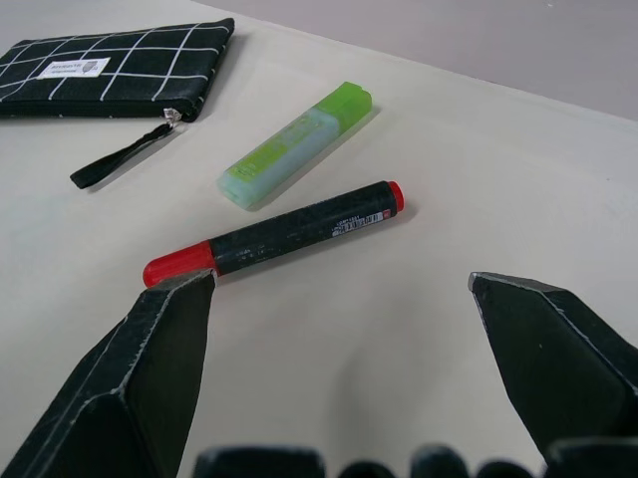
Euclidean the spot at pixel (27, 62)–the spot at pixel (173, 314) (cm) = 37.5
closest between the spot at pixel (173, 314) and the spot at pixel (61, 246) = spot at pixel (173, 314)
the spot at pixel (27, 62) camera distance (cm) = 33.1
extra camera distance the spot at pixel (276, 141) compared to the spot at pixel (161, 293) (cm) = 16.0
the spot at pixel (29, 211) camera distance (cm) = 23.7
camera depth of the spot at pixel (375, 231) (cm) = 20.7
